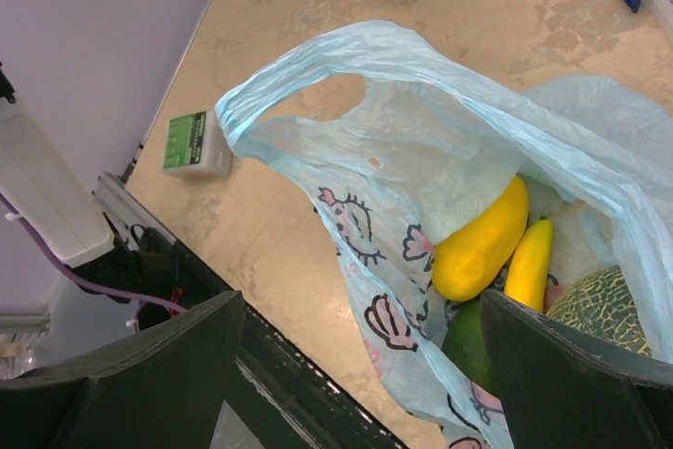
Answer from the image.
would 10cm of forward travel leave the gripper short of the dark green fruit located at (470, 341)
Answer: No.
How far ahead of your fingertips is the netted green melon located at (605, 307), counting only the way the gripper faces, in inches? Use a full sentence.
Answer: Depth-wise, along the approach, the netted green melon located at (605, 307) lies in front of the fingers by 1.7in.
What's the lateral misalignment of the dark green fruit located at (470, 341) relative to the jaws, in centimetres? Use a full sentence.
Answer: In the left-right direction, the dark green fruit located at (470, 341) is displaced from the claw by 8.7cm right.
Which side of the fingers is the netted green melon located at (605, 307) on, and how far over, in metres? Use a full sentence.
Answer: Seen from the wrist camera, the netted green melon located at (605, 307) is offset from the fingertips by 0.140m right.
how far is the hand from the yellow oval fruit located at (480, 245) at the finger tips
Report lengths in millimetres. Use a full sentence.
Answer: The distance from the fingertips to the yellow oval fruit located at (480, 245) is 200mm.
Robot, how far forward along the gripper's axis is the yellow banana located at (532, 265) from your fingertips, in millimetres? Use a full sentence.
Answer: The approach depth from the fingertips to the yellow banana located at (532, 265) is about 119mm.
